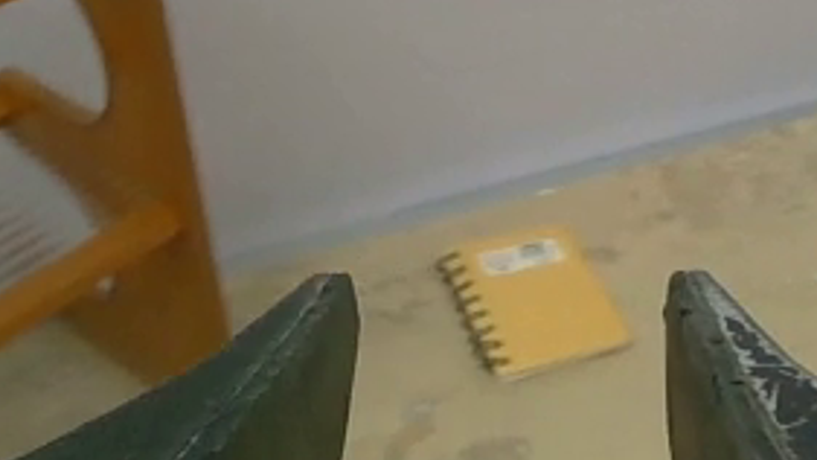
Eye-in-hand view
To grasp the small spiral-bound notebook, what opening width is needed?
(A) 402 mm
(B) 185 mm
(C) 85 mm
C

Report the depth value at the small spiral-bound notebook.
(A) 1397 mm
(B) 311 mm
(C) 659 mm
C

